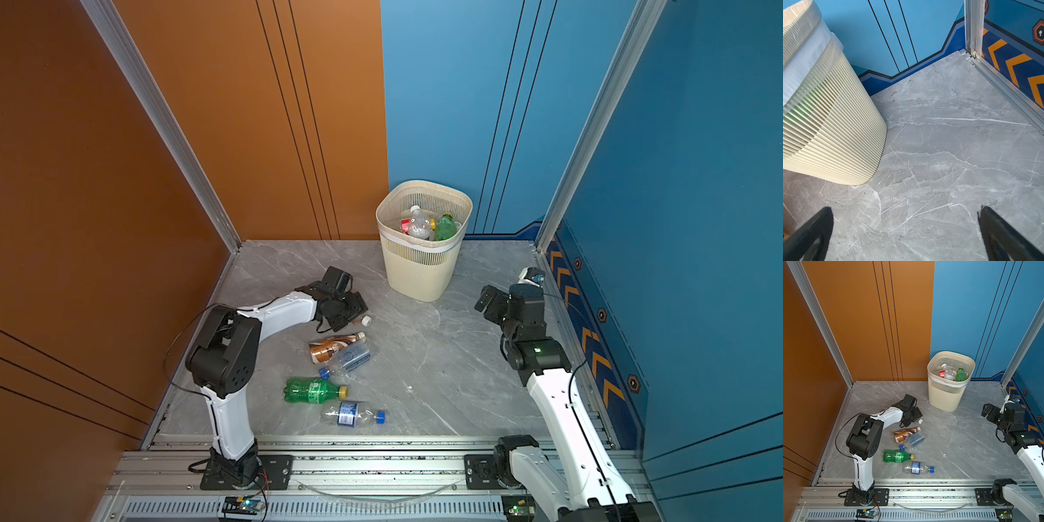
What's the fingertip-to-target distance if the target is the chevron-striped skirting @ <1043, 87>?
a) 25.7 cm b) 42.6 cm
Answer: b) 42.6 cm
